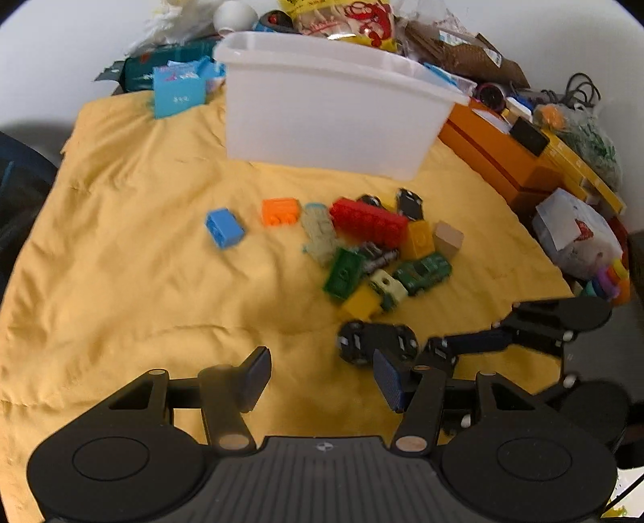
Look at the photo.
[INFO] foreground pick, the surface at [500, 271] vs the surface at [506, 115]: the surface at [500, 271]
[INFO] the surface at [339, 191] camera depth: 0.314 metres
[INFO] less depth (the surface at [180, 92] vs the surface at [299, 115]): the surface at [299, 115]
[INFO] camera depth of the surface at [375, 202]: 0.293 metres
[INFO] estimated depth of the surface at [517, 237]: 0.348 metres
